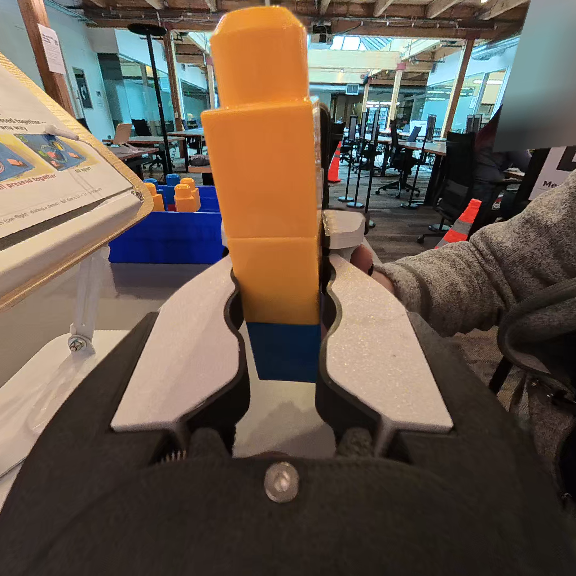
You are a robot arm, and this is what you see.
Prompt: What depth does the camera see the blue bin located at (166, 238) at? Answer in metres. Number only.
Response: 0.505

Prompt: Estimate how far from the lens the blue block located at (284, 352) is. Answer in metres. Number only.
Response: 0.132

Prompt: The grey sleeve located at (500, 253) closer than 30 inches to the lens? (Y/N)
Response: Y

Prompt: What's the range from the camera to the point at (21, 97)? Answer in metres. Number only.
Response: 0.251

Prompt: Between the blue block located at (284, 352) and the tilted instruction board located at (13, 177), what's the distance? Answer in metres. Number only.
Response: 0.223

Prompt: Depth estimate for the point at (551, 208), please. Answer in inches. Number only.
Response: 12.6

